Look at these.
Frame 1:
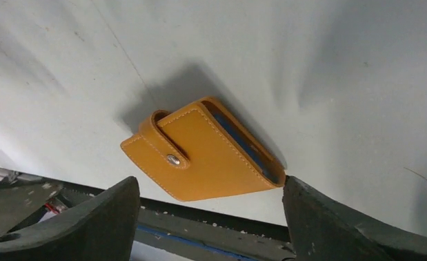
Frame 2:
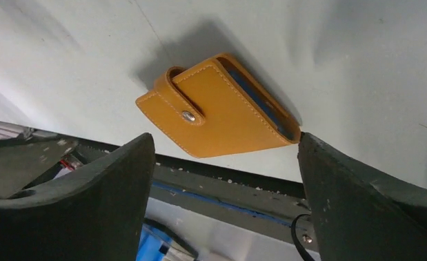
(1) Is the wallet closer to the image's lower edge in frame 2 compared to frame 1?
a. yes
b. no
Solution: b.
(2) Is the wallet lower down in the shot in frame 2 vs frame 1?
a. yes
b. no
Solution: b.
